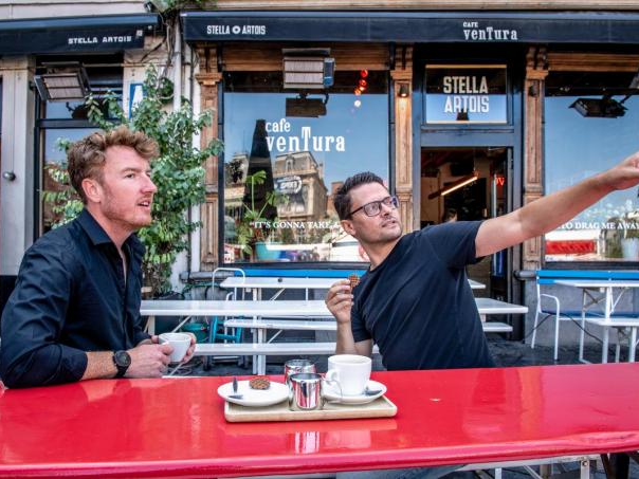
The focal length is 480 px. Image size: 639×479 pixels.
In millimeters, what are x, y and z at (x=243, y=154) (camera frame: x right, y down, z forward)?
(-1086, -1216, 6869)

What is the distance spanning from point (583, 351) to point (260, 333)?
4.25m

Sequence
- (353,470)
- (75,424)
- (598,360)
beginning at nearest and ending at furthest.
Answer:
1. (353,470)
2. (75,424)
3. (598,360)

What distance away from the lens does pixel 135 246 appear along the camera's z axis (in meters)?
2.14

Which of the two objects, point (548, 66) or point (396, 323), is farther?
point (548, 66)

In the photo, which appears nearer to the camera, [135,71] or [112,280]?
[112,280]

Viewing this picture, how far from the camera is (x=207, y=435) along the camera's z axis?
3.71ft

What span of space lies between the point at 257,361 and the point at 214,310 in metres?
0.77

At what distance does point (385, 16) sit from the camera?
6.10 metres

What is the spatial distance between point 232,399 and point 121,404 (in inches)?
12.9

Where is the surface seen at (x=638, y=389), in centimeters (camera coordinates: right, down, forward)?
(101, 47, 150)

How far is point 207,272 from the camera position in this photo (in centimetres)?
660

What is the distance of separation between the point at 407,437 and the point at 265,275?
5572mm

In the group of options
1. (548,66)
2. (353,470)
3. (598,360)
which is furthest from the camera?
(548,66)

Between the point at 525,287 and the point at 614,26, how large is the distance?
11.6ft

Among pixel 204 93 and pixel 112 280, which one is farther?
pixel 204 93

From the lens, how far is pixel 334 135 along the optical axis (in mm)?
6858

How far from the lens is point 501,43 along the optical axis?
6.52 m

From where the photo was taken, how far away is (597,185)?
1515 millimetres

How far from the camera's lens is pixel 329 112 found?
271 inches

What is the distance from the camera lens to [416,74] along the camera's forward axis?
6855 millimetres

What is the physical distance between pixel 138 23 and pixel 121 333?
19.0 ft

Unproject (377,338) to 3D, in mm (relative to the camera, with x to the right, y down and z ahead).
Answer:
(247, 425, 2039)
